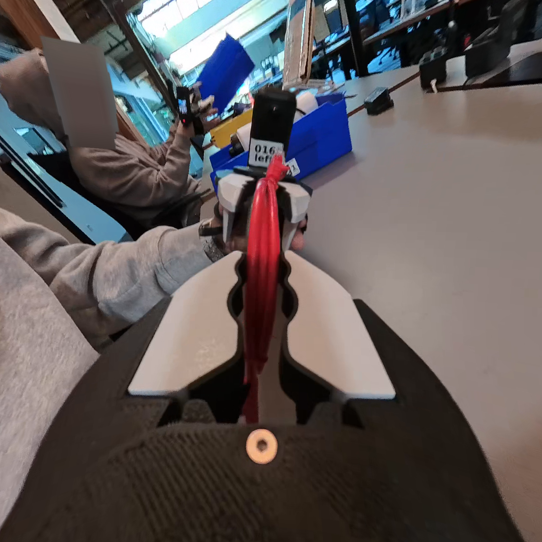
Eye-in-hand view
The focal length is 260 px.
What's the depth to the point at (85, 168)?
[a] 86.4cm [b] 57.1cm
a
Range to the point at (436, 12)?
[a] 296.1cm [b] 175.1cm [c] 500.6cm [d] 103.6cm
b
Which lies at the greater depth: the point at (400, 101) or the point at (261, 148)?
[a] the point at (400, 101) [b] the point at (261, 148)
a
